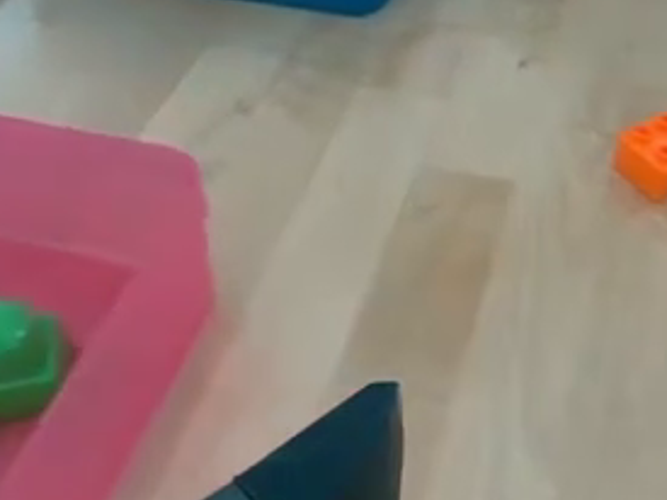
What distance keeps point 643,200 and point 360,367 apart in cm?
16.0

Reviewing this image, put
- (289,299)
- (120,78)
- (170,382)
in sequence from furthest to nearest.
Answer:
(120,78) → (289,299) → (170,382)

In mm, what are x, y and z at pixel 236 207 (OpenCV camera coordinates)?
(-43, -19, 382)

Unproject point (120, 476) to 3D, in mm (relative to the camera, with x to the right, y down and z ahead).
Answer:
(-76, 82, 296)

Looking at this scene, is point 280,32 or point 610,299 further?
point 280,32

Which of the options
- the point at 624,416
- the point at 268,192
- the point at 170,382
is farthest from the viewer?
the point at 268,192

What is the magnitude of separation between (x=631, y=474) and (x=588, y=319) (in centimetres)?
7.1

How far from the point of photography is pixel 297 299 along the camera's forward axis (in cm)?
34.3

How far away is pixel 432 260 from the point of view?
1.145ft

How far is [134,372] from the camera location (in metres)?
0.286

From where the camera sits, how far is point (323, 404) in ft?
1.008

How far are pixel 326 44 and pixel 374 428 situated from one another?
1.301ft

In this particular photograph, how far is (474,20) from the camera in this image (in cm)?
46.7

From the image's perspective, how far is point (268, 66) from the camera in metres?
0.452

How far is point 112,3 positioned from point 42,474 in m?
0.340

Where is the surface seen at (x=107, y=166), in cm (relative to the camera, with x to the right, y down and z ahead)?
(-8.6, -3.2, 32.8)

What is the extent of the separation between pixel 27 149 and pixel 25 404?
0.329 feet

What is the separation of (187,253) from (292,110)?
0.147 metres

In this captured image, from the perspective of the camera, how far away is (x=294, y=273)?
0.352m

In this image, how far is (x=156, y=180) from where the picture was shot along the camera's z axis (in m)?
0.323

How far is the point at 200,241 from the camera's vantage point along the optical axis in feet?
1.029

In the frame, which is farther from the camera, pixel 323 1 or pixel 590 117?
pixel 323 1
